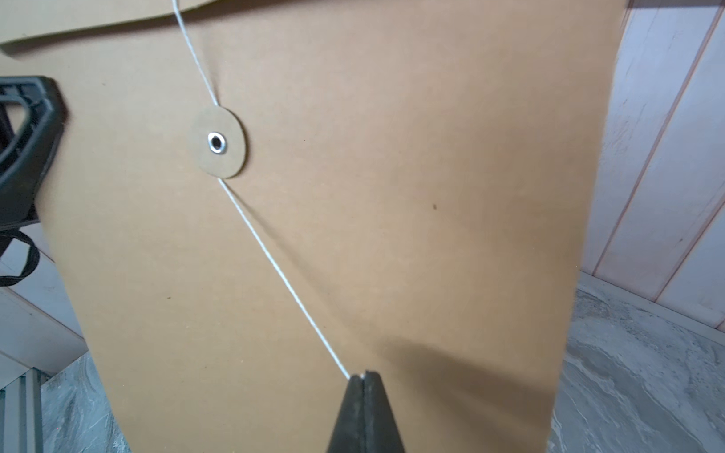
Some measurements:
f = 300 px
need distance the metal eyelet at (220, 141) to the point at (447, 221)
Roughly 85 mm.
Say the depth of the metal eyelet at (220, 141).
I'd say 109 mm.
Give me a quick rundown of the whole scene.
A large brown paper or card envelope with a round button and a white string fills most of the view. Dark gripper parts show at the left edge and bottom centre. Behind it are pale panelled walls and a grey marble-look surface.
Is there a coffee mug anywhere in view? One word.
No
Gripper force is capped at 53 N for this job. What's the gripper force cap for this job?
The gripper force cap is 53 N.
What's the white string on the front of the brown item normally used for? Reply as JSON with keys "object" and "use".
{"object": "white string", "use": "winding around the button to hold the flap closed"}
